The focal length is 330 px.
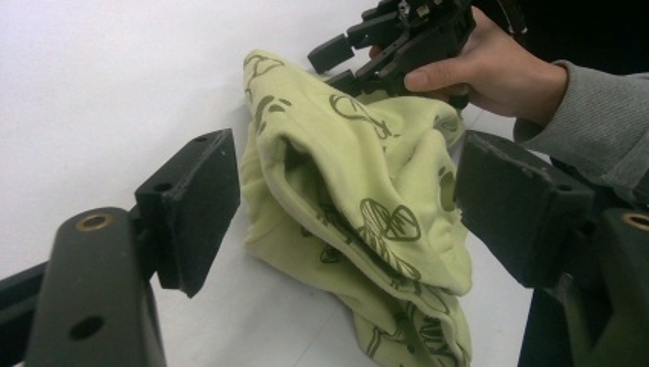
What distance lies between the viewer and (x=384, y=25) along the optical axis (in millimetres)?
286

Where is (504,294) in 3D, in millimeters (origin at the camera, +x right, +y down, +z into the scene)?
(131, 81, 240)

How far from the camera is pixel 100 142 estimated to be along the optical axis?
0.203 m

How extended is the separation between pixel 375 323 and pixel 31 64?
27.4 centimetres

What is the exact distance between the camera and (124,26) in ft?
0.903

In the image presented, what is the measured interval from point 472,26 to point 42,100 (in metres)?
0.298

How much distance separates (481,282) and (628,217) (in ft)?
0.619

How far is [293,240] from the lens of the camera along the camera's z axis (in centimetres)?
17.4

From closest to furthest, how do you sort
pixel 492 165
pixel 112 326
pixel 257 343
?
pixel 112 326 < pixel 492 165 < pixel 257 343

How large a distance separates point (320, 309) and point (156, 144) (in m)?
0.147

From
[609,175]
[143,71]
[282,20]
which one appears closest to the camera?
[143,71]

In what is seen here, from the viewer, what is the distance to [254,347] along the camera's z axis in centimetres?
16.3

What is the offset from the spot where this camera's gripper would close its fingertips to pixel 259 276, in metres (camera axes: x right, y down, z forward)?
(-0.041, 0.057, 0.079)

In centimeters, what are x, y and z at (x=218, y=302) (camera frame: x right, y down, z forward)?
(-5.5, 6.1, 17.0)

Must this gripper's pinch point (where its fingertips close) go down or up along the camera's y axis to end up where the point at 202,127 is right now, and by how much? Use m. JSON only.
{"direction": "up", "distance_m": 0.036}

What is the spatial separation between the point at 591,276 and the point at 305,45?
1.114 feet

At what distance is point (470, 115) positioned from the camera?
37.9cm

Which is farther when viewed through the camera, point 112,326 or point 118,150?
point 118,150

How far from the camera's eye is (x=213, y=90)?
0.867 feet

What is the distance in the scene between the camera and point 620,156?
0.276 meters

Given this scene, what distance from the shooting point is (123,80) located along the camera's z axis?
23.9 centimetres

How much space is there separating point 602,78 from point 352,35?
21.3 cm

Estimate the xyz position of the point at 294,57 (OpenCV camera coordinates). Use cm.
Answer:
(-3.0, -12.7, 33.3)

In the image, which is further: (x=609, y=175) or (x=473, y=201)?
(x=609, y=175)

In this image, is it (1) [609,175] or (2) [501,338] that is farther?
(1) [609,175]

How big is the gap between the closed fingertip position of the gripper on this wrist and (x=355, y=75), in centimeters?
17.7

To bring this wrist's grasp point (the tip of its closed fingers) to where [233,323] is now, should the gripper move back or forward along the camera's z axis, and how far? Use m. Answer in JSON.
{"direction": "forward", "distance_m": 0.059}
